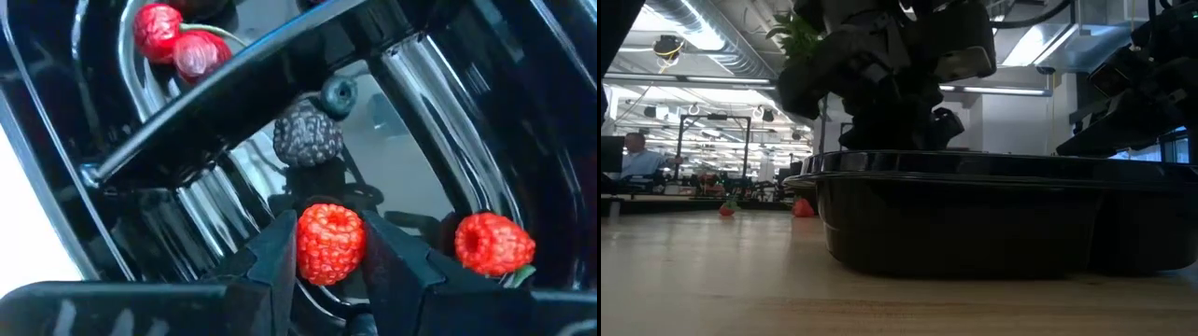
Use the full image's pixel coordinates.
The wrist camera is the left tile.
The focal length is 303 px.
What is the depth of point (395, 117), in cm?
14.2
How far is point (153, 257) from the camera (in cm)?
10.1
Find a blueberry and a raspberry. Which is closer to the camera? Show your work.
Blueberry: at (339, 95), depth: about 13.0 cm
Raspberry: at (329, 244), depth: about 9.6 cm
Compare the depths: 9.6 < 13.0
Answer: raspberry
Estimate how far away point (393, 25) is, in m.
0.128
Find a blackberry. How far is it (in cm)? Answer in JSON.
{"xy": [308, 141], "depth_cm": 12.1}
